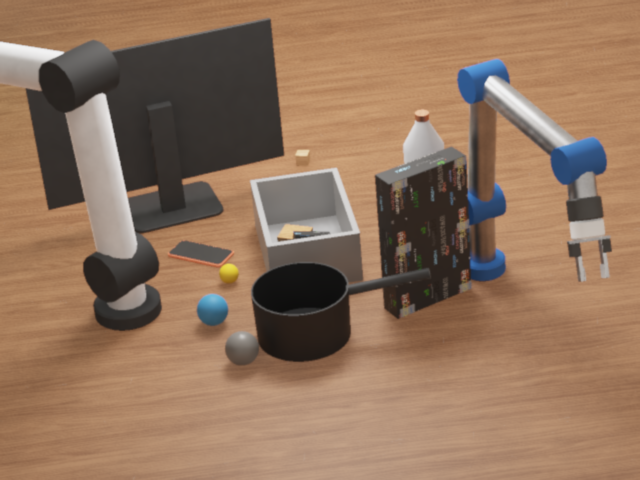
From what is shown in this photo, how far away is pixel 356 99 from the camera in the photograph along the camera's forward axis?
4353mm

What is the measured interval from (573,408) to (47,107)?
136.6 cm

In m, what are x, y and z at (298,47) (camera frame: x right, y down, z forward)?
(-0.060, -0.541, 4.663)

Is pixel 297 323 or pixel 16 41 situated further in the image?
pixel 16 41

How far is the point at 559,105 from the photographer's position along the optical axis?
423.2 centimetres

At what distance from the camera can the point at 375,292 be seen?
354.9cm

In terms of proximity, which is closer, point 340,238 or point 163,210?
point 340,238

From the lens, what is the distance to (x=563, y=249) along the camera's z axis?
3.638 metres

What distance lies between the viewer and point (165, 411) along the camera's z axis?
3243 mm

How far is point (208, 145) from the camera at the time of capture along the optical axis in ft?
12.726

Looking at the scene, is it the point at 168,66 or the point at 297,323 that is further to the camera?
the point at 168,66

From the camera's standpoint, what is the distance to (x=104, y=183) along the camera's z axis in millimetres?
3360

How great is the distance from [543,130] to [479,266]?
45.3 centimetres

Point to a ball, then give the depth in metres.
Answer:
(228, 273), 3.598 metres

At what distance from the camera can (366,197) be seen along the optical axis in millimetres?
3904

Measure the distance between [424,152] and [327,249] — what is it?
297mm

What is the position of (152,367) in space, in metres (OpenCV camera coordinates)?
(-0.341, 0.259, 3.375)

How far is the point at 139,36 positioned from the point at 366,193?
3.932 ft
